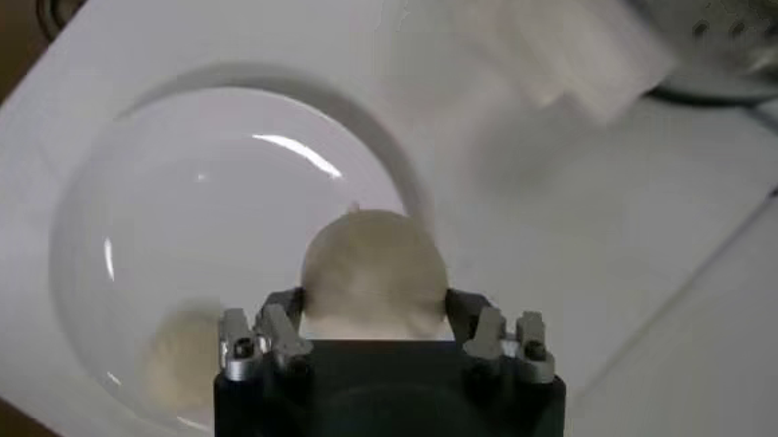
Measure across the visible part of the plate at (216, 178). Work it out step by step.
Actual size ≈ 31.6 cm
Edges: (83, 365), (312, 107)
Size in pixels = √((312 − 83)² + (365 − 107)²) = 345 px
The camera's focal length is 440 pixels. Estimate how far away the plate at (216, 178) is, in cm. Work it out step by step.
Distance from the camera = focal length × actual size ÷ size in pixels = 440 × 31.6 ÷ 345 = 40.3 cm
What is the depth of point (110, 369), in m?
0.406
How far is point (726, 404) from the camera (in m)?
0.477
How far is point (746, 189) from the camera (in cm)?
43.8
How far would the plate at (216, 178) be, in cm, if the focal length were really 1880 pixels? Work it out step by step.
Distance from the camera = focal length × actual size ÷ size in pixels = 1880 × 31.6 ÷ 345 = 172.2 cm
